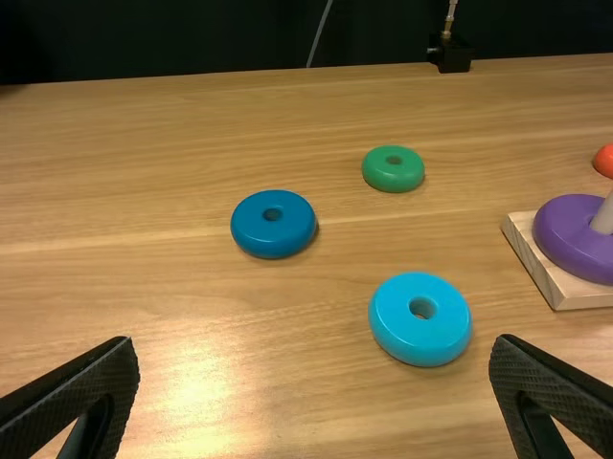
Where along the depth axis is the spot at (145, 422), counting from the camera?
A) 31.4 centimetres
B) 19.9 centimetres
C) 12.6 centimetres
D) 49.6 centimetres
B
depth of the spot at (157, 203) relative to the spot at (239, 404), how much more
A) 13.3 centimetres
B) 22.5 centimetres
A
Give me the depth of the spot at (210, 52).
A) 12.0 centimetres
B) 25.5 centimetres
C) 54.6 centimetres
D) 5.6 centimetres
C
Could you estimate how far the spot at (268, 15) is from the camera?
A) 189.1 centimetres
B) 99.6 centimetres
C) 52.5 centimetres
C
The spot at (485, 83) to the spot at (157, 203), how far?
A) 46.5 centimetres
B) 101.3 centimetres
A
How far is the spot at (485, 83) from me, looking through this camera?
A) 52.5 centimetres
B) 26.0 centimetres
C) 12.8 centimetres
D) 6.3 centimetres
A
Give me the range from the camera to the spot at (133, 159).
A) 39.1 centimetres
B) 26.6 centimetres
A
